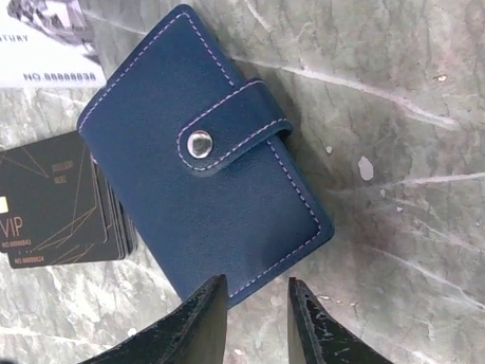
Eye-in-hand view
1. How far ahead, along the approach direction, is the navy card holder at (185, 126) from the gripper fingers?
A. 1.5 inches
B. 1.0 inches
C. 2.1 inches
C. 2.1 inches
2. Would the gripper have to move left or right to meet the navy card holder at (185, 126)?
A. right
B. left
B. left
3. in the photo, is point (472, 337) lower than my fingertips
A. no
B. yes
B. yes
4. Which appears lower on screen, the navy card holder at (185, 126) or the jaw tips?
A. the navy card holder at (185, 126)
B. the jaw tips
B. the jaw tips
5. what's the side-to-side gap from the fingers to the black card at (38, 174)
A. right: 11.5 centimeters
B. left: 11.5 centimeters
B. left: 11.5 centimeters
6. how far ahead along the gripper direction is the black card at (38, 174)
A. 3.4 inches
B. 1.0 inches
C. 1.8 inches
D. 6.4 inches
A. 3.4 inches
